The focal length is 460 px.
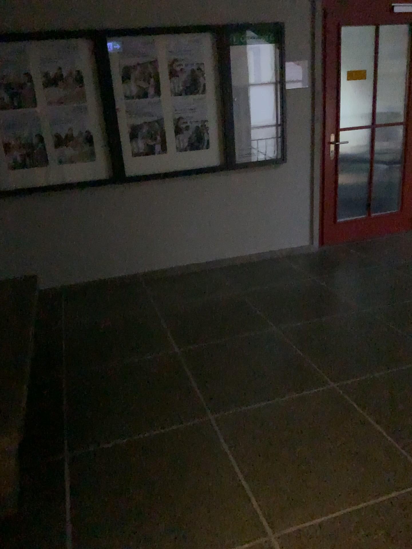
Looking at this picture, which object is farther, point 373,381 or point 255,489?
point 373,381

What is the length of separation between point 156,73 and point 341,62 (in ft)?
5.76

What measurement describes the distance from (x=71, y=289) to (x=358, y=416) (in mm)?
2625

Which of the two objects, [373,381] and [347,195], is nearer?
[373,381]

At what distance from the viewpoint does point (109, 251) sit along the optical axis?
12.9 feet

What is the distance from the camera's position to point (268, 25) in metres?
3.75

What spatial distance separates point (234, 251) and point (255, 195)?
0.55 m

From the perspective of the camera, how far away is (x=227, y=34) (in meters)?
3.67

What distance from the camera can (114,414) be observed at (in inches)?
89.8

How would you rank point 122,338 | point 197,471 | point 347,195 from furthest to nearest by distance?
point 347,195
point 122,338
point 197,471

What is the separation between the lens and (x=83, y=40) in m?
3.38

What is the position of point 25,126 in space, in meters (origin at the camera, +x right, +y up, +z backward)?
(-1.35, 1.07, -3.44)

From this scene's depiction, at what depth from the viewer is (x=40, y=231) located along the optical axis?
12.1ft

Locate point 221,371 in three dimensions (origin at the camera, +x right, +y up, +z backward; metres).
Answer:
(0.09, -0.58, -2.58)

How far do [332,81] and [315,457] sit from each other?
3.36 m

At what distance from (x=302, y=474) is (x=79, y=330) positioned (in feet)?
6.36

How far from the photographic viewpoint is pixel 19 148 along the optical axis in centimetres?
347

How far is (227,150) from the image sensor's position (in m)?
3.98

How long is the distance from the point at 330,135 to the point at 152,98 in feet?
5.49

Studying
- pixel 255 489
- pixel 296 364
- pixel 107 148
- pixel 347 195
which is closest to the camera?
pixel 255 489

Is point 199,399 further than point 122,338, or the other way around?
point 122,338

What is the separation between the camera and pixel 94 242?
12.7 feet

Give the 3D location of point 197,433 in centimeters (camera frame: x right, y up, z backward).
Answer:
(-4, -76, -209)
